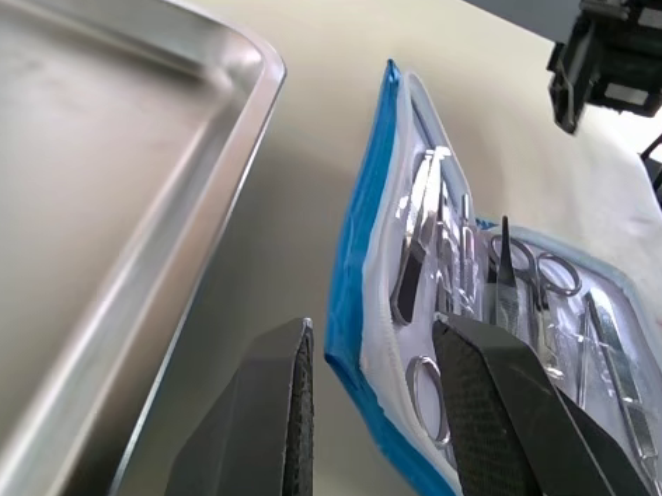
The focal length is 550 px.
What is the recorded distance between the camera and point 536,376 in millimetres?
74

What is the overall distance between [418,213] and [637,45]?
0.546ft

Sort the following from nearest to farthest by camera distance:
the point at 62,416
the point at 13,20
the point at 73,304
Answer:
the point at 62,416
the point at 73,304
the point at 13,20

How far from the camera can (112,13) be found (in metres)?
0.295

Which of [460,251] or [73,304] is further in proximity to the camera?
[460,251]

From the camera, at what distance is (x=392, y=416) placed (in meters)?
0.109

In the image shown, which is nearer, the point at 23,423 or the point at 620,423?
the point at 23,423

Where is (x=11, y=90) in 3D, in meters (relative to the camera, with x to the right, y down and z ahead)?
(-0.137, -0.068, 0.237)

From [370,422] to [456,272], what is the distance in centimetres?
9.2

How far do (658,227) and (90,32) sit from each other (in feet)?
1.162

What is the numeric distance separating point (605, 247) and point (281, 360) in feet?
0.911

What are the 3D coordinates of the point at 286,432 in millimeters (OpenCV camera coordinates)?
(-5, 22, 64)

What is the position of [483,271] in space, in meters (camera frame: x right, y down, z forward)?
(0.061, 0.009, 0.225)

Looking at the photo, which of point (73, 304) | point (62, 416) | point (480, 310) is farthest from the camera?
point (480, 310)

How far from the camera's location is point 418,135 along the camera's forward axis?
0.653ft

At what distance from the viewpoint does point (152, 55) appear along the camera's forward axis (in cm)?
29.4

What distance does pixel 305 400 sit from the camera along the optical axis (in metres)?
0.076

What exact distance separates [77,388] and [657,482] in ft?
0.600

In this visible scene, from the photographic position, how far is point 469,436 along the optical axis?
0.258ft

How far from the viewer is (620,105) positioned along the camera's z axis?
286 millimetres

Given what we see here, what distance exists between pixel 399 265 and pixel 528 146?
26.7 cm

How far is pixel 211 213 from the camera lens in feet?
0.590

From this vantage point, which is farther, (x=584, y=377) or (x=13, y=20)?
(x=13, y=20)
